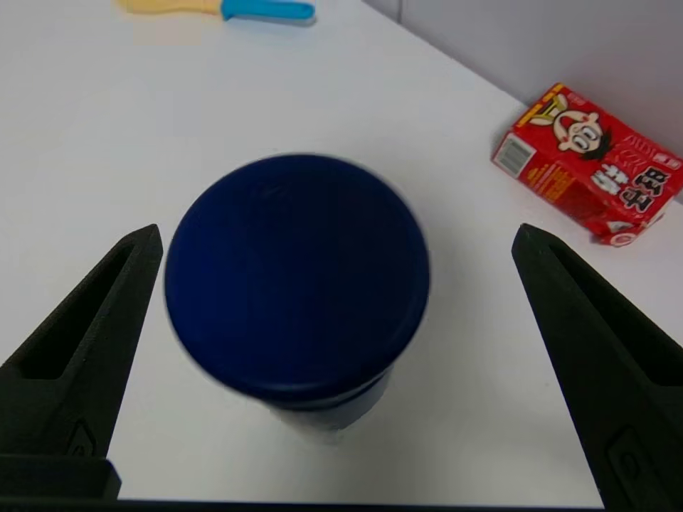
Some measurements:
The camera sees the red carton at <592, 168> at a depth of 263 mm.
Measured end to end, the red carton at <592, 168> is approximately 94 mm.
